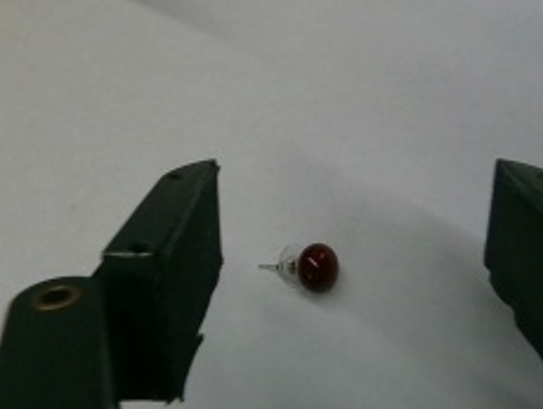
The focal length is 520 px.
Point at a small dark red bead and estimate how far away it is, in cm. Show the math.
Pixel: (317, 261)
Endpoints: (318, 244), (318, 291)
Apparent size = 291 − 244 = 47 px
Physical size ≈ 1.1 cm
Distance = focal length × physical size ÷ apparent size = 520 × 1.1 ÷ 47 = 12.2 cm
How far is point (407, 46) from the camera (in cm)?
15.5
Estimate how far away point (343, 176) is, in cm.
13.7
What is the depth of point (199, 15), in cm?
17.6
